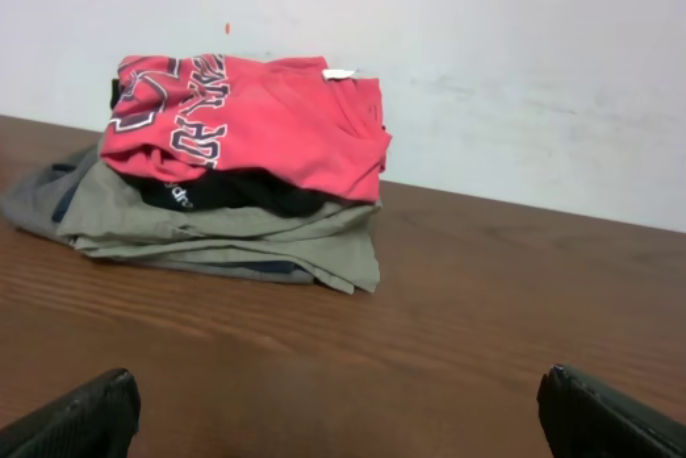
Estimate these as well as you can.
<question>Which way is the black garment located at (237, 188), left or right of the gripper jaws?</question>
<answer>Left.</answer>
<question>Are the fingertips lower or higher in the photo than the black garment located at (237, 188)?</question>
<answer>Lower.</answer>
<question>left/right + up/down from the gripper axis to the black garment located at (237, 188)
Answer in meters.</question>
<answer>0.089 m left and 0.051 m down.</answer>
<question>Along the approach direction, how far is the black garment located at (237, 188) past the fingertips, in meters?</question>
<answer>0.275 m.</answer>
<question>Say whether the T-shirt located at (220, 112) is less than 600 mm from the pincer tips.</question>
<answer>Yes.</answer>
